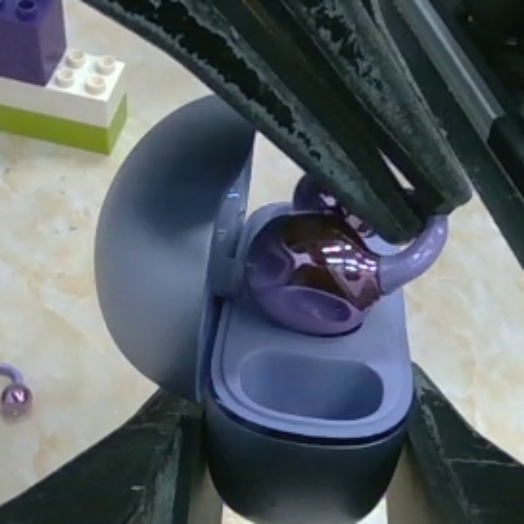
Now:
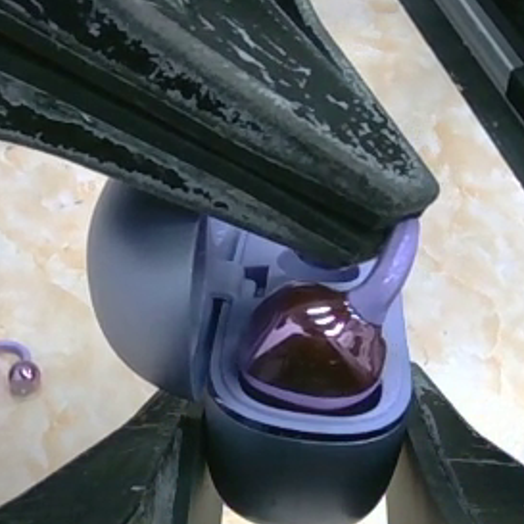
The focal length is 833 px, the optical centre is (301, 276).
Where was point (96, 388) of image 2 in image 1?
[86, 414]
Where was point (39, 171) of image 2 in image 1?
[36, 196]
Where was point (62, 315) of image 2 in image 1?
[55, 340]
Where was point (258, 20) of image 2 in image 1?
moved
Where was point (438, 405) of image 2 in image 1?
on the gripper
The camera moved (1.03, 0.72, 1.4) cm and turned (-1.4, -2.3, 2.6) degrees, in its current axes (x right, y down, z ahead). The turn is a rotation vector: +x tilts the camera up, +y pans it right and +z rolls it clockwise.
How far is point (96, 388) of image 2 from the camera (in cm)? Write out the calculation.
In image 1: (86, 414)
Lens distortion: small
Without the rotation = (86, 414) rotated by (1.4, 2.3, -2.6) degrees = (128, 401)
Parallax in x = 128 − 96 = 32 px
Pixels from centre = 128 − 301 = -173 px
Depth = (focal length × move right − pixels from centre × move ahead) ÷ parallax = (833 × 1.03 − (-173) × 1.4) ÷ 32 = (857.99 − (-242.2)) ÷ 32 = 1100.19 ÷ 32 = 34.4 cm
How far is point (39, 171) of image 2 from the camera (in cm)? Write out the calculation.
In image 1: (36, 196)
Lens distortion: small
Without the rotation = (36, 196) rotated by (1.4, 2.3, -2.6) degrees = (68, 188)
Parallax in x = 68 − 39 = 29 px
Pixels from centre = 68 − 301 = -233 px
Depth = (focal length × move right − pixels from centre × move ahead) ÷ parallax = (833 × 1.03 − (-233) × 1.4) ÷ 29 = (857.99 − (-326.2)) ÷ 29 = 1184.19 ÷ 29 = 40.8 cm
